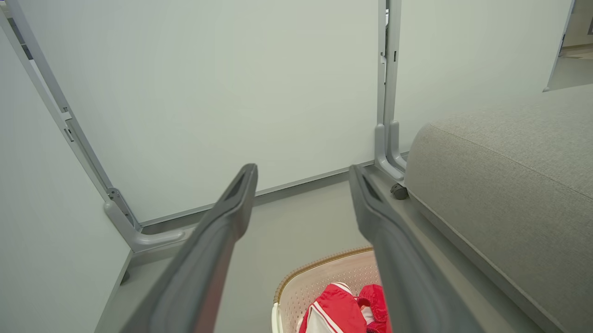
Input: For this photo, is the spot at pixel (x=115, y=86) or the spot at pixel (x=455, y=104) closer to the camera? Answer in a sentence.
Output: I'd say the spot at pixel (x=115, y=86).
Input: How far off is the spot at pixel (x=482, y=103) from whoever took this picture? Tell me briefly.
Output: 98.7 cm from the camera.
Input: Determine the additional camera distance of the spot at pixel (x=328, y=261) over the spot at pixel (x=362, y=207). Answer in a sentence.
Output: The spot at pixel (x=328, y=261) is 40.1 cm farther back.
Input: I need to know which of the spot at pixel (x=274, y=203) and the spot at pixel (x=103, y=157) is farther from the camera. Answer in a sentence.
Output: The spot at pixel (x=274, y=203) is the more distant one.
Input: distance between the spot at pixel (x=115, y=86) and the spot at pixel (x=455, y=104)? Tell me briefly.
Output: Somewhere around 123.0 cm.
Input: I need the actual distance from the spot at pixel (x=482, y=103) to the spot at pixel (x=274, y=203), not the on-screen one. Tell me briefly.
Output: Just about 102.0 cm.
